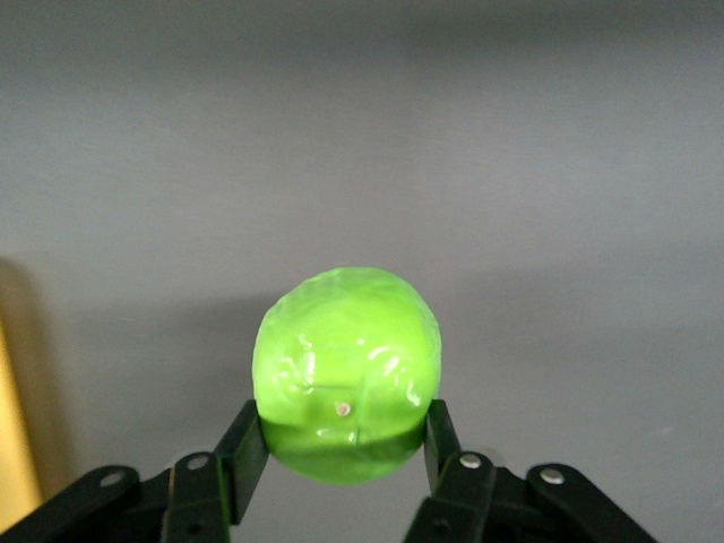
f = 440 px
How far back from the lens is the apple located at (346, 386)?
Answer:
About 0.128 m.
Which is closer: the surface at (675, 451), the surface at (373, 379)?
Answer:
The surface at (373, 379).
camera to the surface at (9, 317) distance pls
Answer:
About 0.347 m.
what's the real distance the apple located at (346, 386) to the surface at (34, 442)
Answer:
About 0.375 m.
